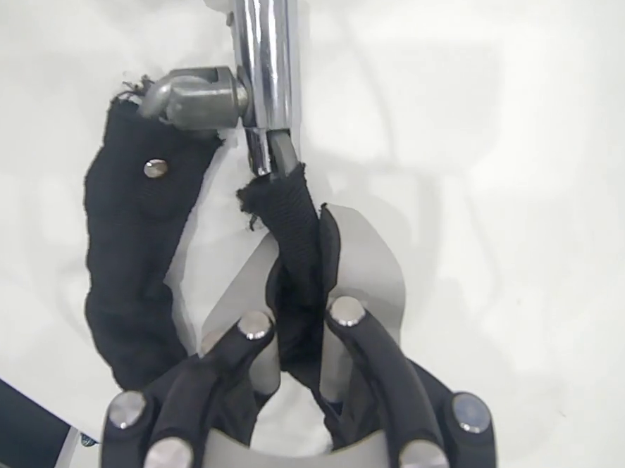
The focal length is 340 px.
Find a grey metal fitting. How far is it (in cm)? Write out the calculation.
Location: (199, 96)
Edges: (140, 103), (251, 97)
Span in pixels = sqrt((251 - 140)^2 + (103 - 97)^2) = 111 px
Real span ≈ 3.0 cm
Distance from the camera = focal length * real span / span in pixels = 340 * 3.0 / 111 = 9.2 cm
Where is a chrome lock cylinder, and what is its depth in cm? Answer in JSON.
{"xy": [266, 57], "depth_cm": 8.6}
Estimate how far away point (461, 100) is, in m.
0.108
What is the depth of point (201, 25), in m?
0.101
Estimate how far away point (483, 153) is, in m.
0.115
